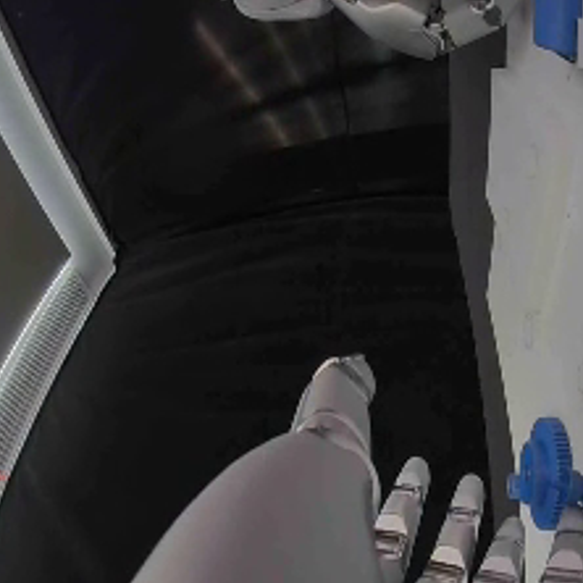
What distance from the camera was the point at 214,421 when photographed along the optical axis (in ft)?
2.65

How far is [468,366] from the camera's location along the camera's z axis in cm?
68.8

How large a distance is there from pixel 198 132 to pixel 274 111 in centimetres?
31.4

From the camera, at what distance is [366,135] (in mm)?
1277

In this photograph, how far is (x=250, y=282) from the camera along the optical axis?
1.15m

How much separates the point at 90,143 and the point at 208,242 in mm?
704

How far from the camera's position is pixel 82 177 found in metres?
1.55

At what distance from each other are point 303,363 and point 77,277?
1186 millimetres

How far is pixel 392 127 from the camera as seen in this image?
123.9 centimetres

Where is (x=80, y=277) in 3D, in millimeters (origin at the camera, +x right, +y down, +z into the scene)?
(-949, -101, 1483)

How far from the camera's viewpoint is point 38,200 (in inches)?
51.97

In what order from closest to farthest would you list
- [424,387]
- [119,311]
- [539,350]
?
[539,350]
[424,387]
[119,311]

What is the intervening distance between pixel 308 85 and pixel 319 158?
22.8 cm

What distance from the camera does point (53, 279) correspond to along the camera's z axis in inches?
54.24

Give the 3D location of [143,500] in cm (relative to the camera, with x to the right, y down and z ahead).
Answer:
(-35.2, 36.7, 71.6)

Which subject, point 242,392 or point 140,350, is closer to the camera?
point 242,392

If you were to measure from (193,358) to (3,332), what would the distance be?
85.6 centimetres

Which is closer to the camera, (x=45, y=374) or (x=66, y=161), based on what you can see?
(x=45, y=374)

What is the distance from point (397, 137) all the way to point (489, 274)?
98.9 cm

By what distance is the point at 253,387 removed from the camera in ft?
2.76

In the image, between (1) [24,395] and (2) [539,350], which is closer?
(2) [539,350]

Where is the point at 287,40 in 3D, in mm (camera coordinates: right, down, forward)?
(-19, -706, 1178)

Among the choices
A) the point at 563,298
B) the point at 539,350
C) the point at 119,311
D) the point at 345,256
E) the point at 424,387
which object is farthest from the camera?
the point at 119,311
